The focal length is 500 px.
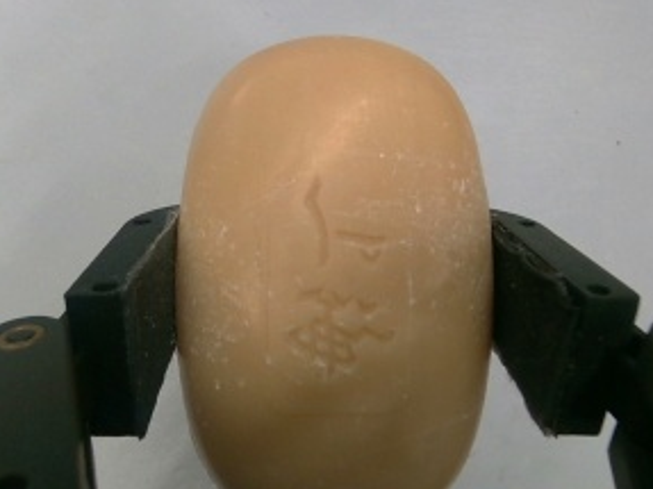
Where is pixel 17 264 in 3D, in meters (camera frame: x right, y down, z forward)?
(-0.108, 0.007, 0.166)

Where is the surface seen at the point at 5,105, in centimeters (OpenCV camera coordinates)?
(-11.8, -5.1, 17.5)

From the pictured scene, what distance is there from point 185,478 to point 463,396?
0.114m

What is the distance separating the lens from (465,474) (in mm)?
168

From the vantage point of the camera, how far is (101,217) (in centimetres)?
17.2

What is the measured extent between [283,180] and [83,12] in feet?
0.511

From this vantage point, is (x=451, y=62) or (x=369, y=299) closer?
(x=369, y=299)

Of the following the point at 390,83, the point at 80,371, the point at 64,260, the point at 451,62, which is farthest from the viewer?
the point at 451,62

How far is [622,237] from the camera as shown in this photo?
0.188m

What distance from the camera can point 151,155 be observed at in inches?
6.97

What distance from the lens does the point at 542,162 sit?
0.190 meters

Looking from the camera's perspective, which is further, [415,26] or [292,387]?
[415,26]

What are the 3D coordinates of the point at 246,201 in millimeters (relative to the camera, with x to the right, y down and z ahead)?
(-13, -7, 81)

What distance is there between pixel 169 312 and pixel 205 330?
0.012 meters

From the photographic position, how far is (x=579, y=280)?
78 mm

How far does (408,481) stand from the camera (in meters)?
0.082

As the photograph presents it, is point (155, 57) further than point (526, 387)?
Yes

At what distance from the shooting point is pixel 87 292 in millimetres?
69

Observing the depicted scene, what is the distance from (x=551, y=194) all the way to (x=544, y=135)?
23 mm

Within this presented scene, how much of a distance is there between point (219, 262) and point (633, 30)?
205 millimetres

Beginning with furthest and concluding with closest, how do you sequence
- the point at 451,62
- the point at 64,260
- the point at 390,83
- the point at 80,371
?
the point at 451,62, the point at 64,260, the point at 390,83, the point at 80,371

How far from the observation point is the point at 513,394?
0.175 metres
